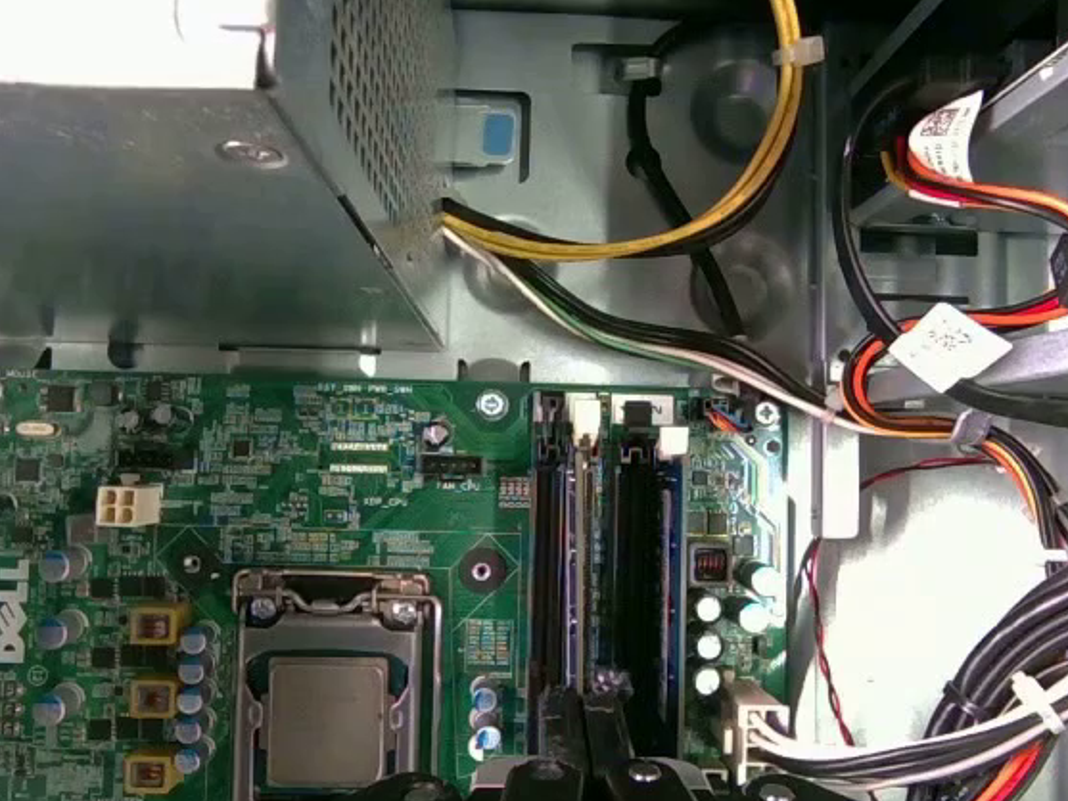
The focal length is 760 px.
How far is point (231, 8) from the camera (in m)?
0.060
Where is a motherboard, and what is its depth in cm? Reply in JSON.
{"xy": [223, 602], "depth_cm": 19.5}
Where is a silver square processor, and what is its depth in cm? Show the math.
Position in the image: (326, 723)
Opposite edges: (328, 658), (328, 788)
Size in the image = 788 - 658 = 130 px
Actual size ≈ 3.2 cm
Depth = focal length * actual size / size in the image = 760 * 3.2 / 130 = 18.7 cm
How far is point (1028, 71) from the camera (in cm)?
13.5
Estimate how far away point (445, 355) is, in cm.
21.0
